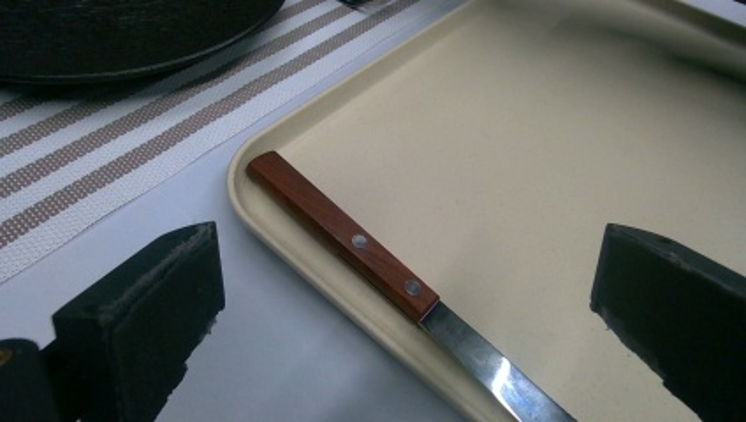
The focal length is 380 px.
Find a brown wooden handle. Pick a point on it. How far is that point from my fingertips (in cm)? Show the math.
Where the fingertips would meet: at (405, 236), depth ≈ 11.4 cm
Brown wooden handle: at (270, 171), depth ≈ 16.6 cm
Ahead = object depth - fingertip depth = 16.6 - 11.4 = 5.2 cm
Right of the fingertips ≈ -5.4 cm
Down from the fingertips ≈ -2.5 cm
Straight-line distance = sqrt(ahead^2 + right^2 + down^2) = sqrt(5.2^2 + (-5.4)^2 + (-2.5)^2) = 7.9 cm
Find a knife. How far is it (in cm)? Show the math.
Location: (521, 398)
Edge pixels: (397, 306), (421, 280)
Span in the image = sqrt((421 - 397)^2 + (306 - 280)^2) = 35 px
Real span ≈ 1.3 cm
Depth = focal length * real span / span in the image = 380 * 1.3 / 35 = 14.1 cm
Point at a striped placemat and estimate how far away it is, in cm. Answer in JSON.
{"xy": [97, 141], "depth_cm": 18.0}
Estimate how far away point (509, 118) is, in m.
0.222
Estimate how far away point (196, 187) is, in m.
0.172
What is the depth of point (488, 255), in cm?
16.7
